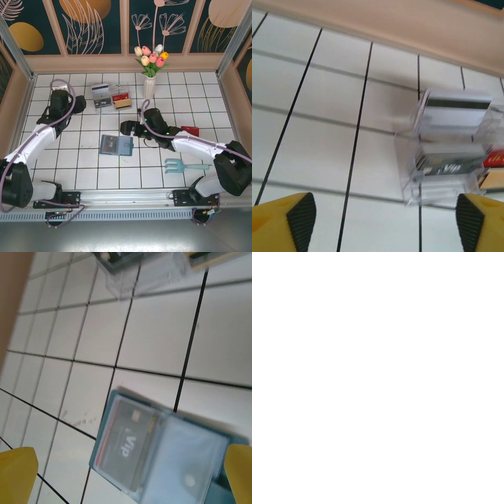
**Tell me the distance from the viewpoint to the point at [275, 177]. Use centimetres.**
25.4 cm

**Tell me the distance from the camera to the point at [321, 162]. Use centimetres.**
27.6 cm

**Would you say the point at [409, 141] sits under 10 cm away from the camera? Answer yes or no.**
No

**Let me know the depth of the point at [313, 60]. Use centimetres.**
35.8 cm

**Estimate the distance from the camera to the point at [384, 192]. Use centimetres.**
27.6 cm

